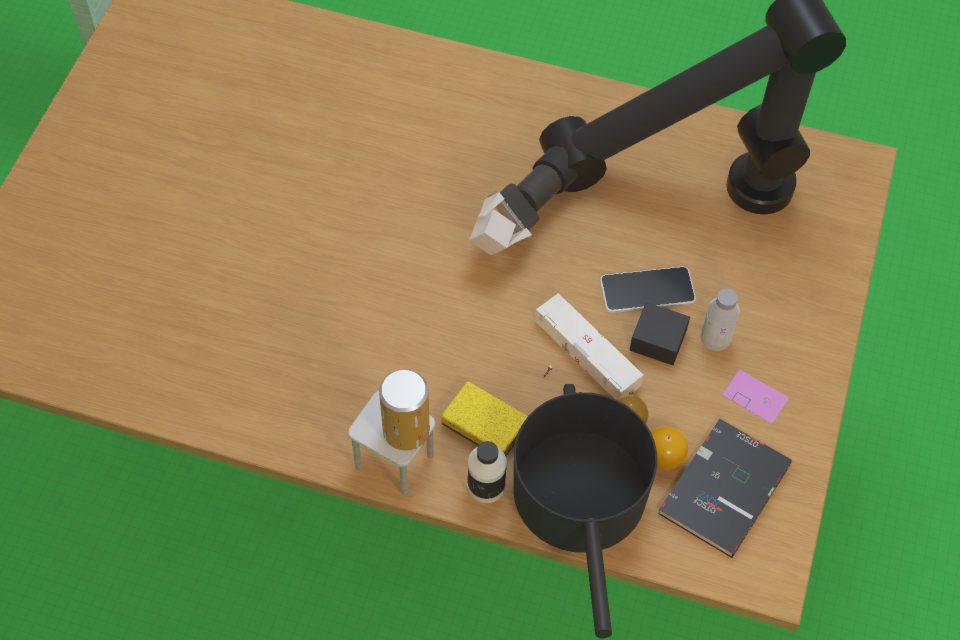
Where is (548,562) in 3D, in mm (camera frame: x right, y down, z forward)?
(136, 482, 2930)

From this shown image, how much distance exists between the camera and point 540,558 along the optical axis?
2934 millimetres

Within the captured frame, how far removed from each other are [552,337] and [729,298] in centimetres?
28.1

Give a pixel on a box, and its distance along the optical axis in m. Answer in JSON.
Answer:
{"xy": [659, 333], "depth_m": 2.240}

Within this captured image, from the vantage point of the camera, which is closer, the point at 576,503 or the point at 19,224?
the point at 576,503

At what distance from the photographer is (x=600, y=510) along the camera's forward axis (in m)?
2.127

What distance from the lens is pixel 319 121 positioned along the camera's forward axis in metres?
2.501

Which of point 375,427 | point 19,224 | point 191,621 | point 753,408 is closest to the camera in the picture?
point 375,427

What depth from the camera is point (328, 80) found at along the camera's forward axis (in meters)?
2.549

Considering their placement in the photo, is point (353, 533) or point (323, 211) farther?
point (353, 533)

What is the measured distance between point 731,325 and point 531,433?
35.1 cm

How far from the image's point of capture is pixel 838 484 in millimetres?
3027

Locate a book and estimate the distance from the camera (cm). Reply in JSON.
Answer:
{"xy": [725, 487], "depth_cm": 213.6}

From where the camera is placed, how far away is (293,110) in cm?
251.3

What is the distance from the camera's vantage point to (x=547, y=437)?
2183 mm

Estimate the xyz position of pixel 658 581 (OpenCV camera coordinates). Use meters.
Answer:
(0.251, 0.368, 2.075)

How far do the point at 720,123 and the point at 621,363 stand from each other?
531mm

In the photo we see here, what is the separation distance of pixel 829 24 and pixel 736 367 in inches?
20.93

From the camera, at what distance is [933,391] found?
3143 mm
